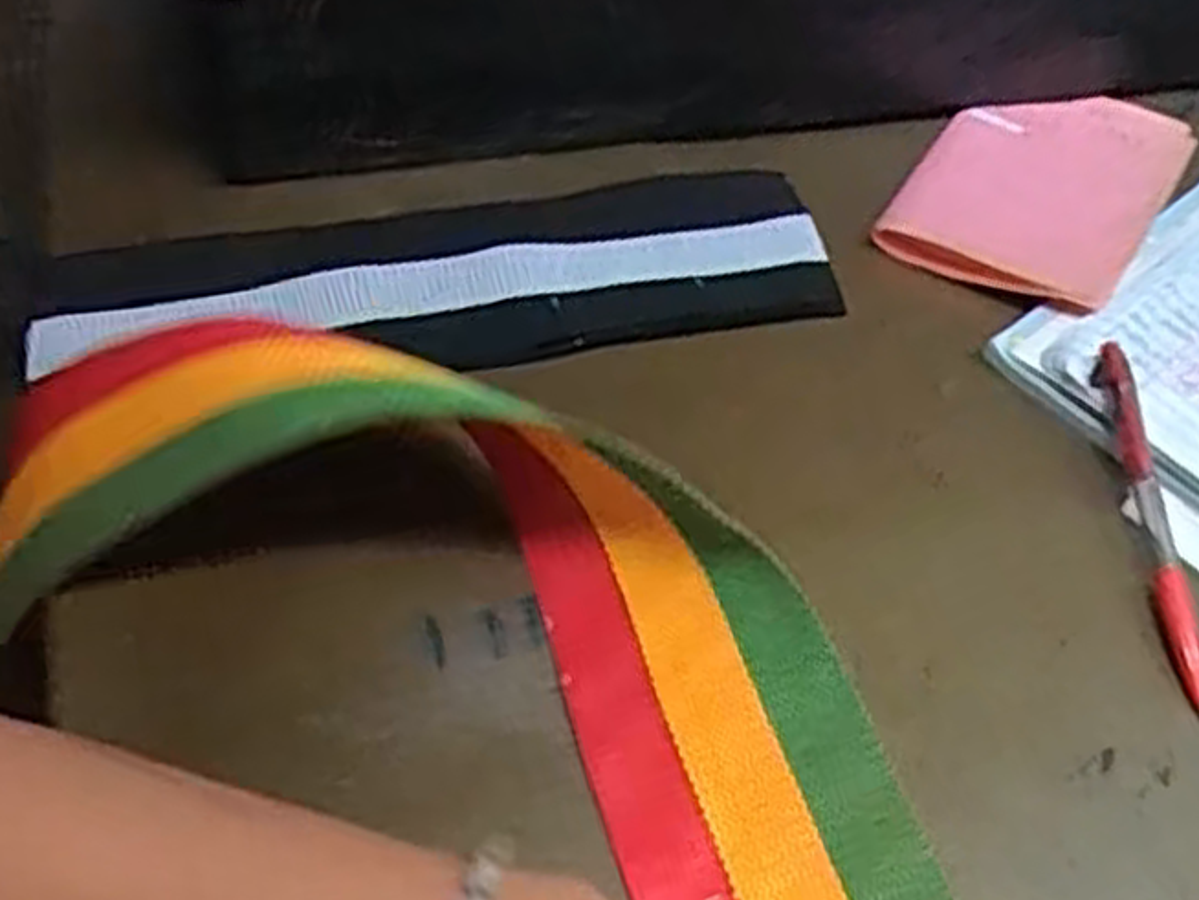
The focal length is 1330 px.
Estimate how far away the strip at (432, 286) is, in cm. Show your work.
Edge pixels: (25, 348), (824, 240)
True span ≈ 29.9 cm
Span in pixels = √((824 - 25)² + (348 - 240)²) = 806 px
Depth = focal length · true span / span in pixels = 1330 · 29.9 / 806 = 49.3 cm
